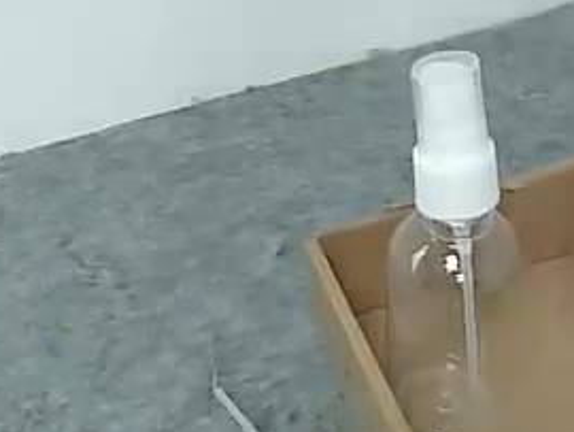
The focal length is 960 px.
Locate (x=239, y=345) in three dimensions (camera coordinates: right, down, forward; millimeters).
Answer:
(-17, 47, 345)

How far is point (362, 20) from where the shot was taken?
46.2cm

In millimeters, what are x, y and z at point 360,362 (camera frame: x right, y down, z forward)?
(22, 44, 283)

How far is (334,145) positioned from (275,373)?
0.387 feet

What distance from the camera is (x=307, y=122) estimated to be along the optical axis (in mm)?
425

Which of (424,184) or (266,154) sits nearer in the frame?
(424,184)

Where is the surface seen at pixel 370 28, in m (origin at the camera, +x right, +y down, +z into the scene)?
(0.039, -0.087, 0.465)

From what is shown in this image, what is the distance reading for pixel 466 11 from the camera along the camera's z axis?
0.480 m

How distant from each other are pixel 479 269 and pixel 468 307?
0.048ft

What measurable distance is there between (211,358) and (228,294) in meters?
0.030

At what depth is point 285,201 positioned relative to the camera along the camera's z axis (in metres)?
0.393

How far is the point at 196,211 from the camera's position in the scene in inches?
15.51

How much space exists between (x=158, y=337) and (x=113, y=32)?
0.153 m

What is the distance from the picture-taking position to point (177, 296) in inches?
14.31

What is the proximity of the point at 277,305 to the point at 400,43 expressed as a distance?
17.4cm

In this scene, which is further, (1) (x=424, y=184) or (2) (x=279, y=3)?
(2) (x=279, y=3)

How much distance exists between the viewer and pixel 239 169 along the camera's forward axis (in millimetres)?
409

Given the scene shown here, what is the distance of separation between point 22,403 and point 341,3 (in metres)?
0.234

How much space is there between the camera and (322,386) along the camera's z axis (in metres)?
0.329

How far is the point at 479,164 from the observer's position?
0.249 meters
